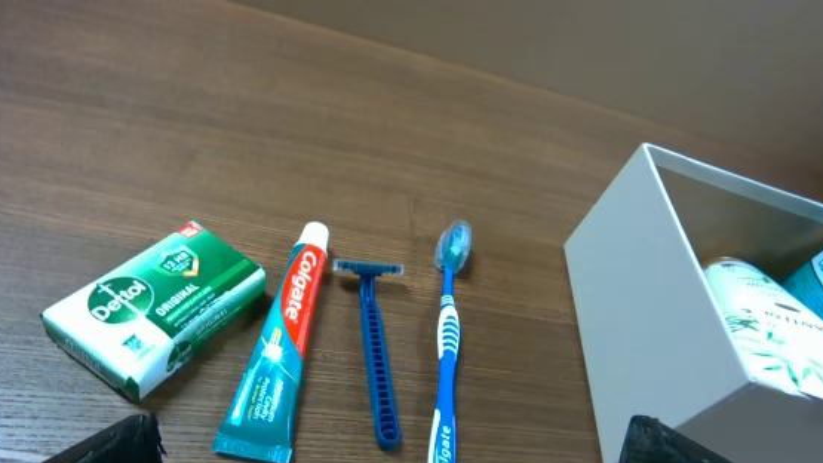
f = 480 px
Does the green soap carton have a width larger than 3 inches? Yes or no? No.
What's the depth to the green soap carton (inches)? 8.4 inches.
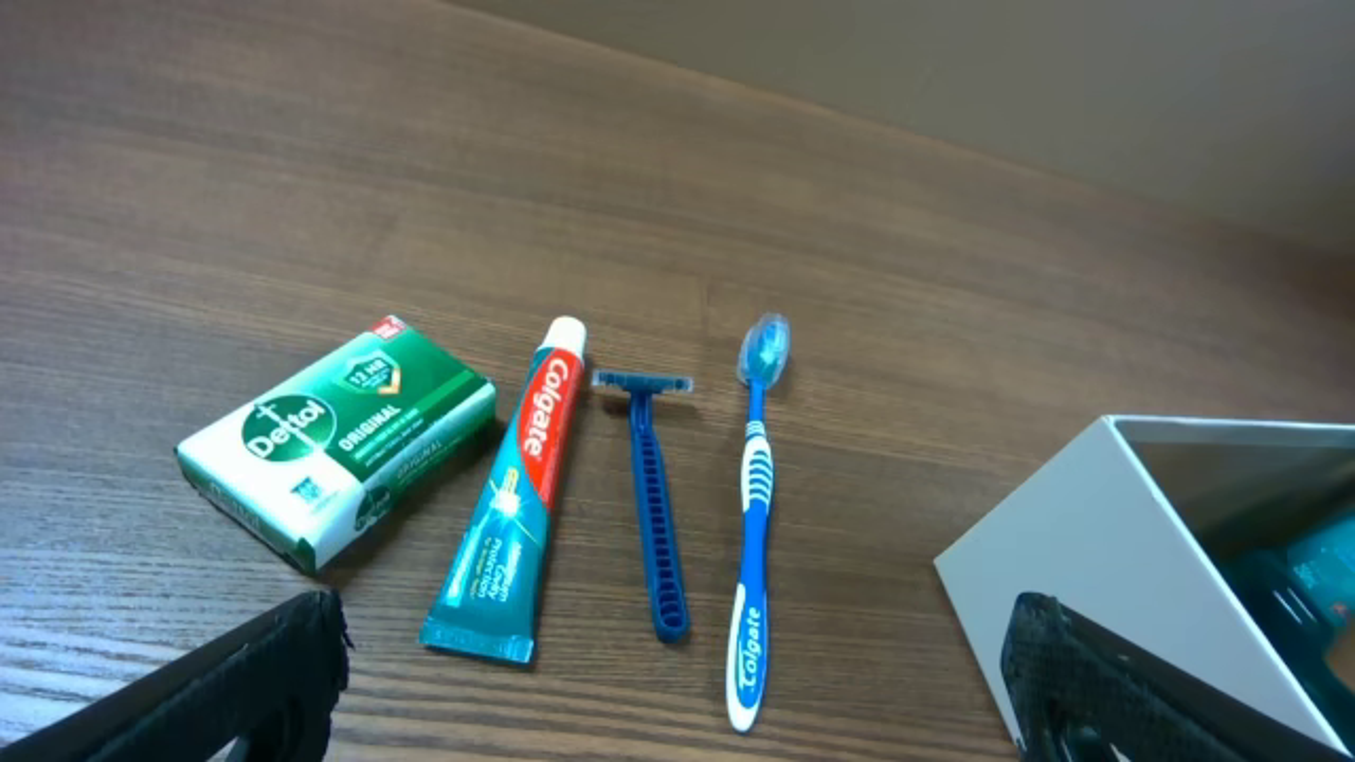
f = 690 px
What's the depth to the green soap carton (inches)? 8.4 inches.
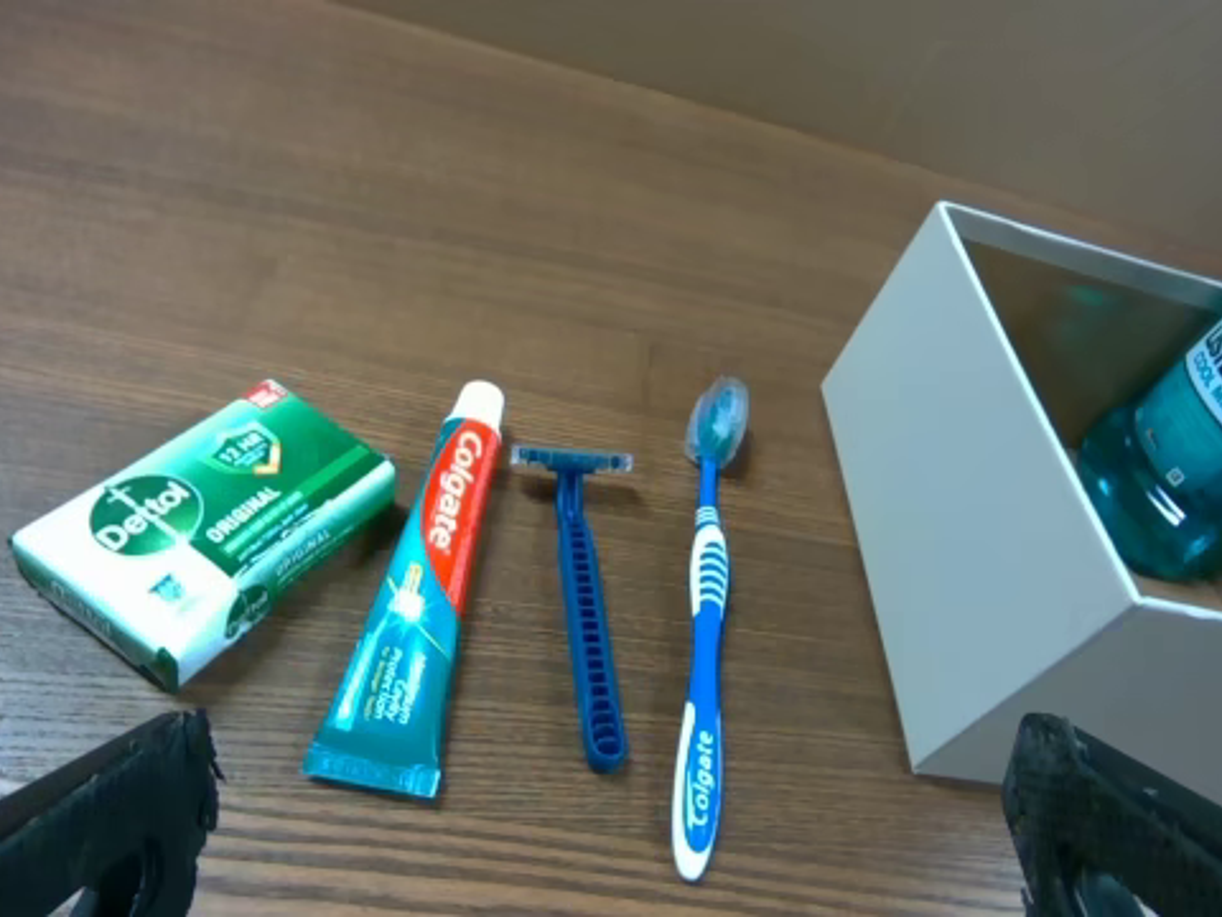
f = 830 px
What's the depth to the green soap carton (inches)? 8.4 inches.
